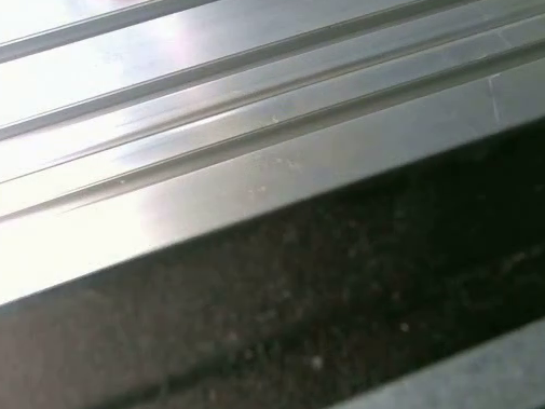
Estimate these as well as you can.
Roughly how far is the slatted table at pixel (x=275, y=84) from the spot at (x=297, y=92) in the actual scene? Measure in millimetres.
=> About 11 millimetres apart.
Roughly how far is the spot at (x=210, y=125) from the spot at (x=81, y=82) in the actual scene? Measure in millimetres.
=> About 65 millimetres apart.
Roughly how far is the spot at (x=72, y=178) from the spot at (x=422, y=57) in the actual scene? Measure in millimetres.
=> About 180 millimetres apart.
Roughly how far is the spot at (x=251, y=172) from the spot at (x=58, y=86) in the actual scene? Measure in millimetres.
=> About 100 millimetres apart.
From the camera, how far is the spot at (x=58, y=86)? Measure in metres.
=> Roughly 0.21 metres.
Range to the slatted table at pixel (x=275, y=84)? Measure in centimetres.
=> It's roughly 21 centimetres from the lens.
